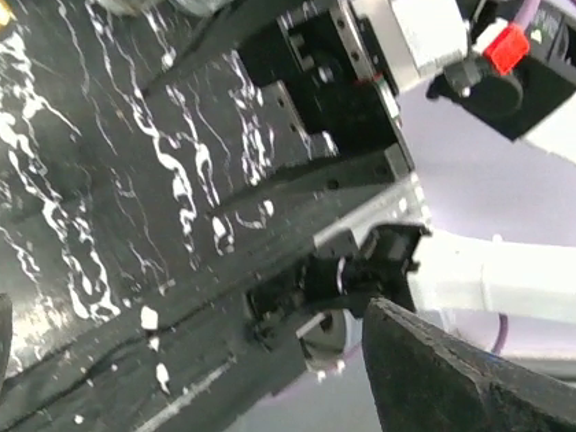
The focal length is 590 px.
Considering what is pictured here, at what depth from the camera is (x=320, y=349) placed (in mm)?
702

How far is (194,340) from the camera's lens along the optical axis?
0.57 metres

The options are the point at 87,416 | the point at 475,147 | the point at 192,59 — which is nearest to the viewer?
the point at 192,59

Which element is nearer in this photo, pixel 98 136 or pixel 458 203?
pixel 98 136

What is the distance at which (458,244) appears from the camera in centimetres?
58.1

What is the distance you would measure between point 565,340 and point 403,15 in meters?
0.67

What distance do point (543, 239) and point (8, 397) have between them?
0.69 metres

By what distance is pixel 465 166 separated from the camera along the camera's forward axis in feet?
2.81

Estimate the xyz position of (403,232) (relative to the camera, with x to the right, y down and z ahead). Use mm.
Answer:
(112, 17, 615)

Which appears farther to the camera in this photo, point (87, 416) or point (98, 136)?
point (98, 136)

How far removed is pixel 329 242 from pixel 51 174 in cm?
37.0

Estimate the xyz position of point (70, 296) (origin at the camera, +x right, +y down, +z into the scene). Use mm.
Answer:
(-180, 67, 470)

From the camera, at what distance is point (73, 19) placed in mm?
507

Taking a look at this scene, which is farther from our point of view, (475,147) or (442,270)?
(475,147)

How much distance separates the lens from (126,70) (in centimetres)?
54.5

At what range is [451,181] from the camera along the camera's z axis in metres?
0.88

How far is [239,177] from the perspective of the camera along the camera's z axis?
0.64m

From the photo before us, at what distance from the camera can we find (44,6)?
488mm

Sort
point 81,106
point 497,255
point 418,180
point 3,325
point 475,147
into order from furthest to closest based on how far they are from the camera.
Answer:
point 418,180 → point 475,147 → point 497,255 → point 81,106 → point 3,325

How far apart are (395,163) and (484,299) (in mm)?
247

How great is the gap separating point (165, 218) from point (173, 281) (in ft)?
0.20

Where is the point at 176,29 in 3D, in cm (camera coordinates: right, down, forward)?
(-11.4, -19.0, 59.9)

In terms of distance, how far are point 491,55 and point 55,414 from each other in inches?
15.61
